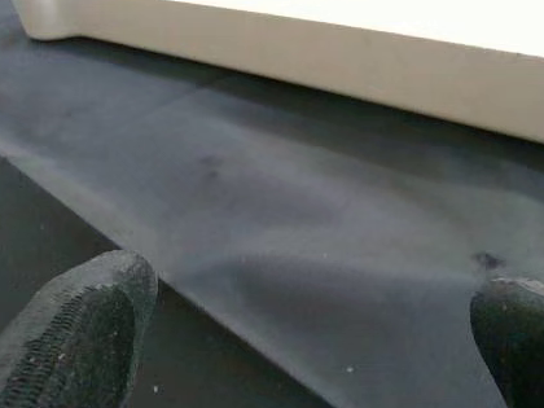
Depth of the surface at <512, 192> from the viewer? [meters] Number only. 0.173
Could you figure out which of the surface at <305, 389> and the surface at <267, 215> is farther away? surface at <267, 215>
Which one is more in the foreground, the surface at <219, 394> or the surface at <276, 290>? surface at <219, 394>
What's the camera depth reading for the surface at <308, 273>? [meters] Number only. 0.154
Can you tell how far the surface at <197, 306> is from the camera? [meters] Number only. 0.153
